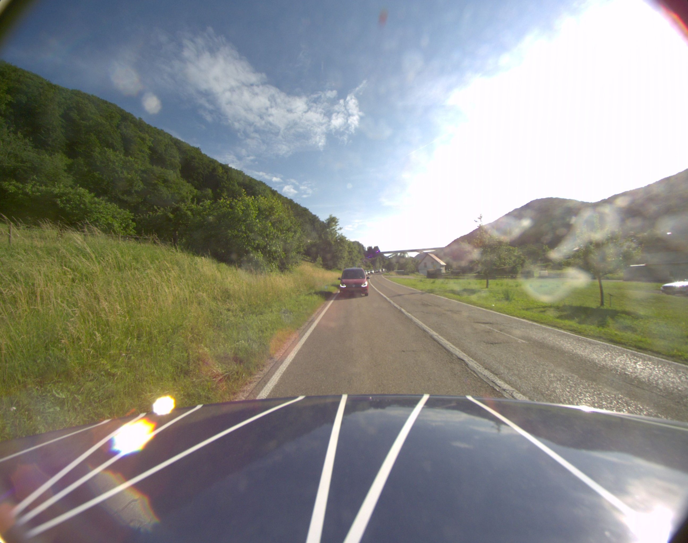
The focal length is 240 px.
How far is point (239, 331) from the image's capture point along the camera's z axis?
6.42 metres

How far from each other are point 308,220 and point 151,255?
6699 centimetres

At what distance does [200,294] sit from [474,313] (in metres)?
9.61

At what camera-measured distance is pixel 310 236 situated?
7532 cm

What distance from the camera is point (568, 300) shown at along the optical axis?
1493cm

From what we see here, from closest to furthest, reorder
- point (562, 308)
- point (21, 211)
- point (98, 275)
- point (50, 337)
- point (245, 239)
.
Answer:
point (50, 337) → point (98, 275) → point (562, 308) → point (245, 239) → point (21, 211)

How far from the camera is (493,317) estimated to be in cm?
776

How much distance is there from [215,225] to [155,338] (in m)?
12.0

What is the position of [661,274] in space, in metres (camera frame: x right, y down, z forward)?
(39.84, 0.02, 30.49)

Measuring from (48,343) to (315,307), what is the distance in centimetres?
793

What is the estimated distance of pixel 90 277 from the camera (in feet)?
20.4

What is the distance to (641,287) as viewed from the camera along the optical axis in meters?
23.0

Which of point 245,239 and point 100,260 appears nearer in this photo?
point 100,260

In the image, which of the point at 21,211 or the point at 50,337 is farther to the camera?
the point at 21,211

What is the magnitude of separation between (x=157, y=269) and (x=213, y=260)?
6.02 meters

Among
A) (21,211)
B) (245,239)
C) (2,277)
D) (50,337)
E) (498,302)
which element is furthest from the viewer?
(21,211)

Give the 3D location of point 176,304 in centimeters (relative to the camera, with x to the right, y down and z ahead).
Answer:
(-401, 72, 572)

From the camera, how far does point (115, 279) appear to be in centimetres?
614

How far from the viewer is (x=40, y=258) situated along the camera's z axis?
606 cm

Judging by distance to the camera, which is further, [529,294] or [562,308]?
[529,294]

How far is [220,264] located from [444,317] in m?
13.0

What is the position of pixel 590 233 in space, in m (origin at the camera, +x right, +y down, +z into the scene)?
(12.89, -2.13, 12.69)

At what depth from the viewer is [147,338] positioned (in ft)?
14.6
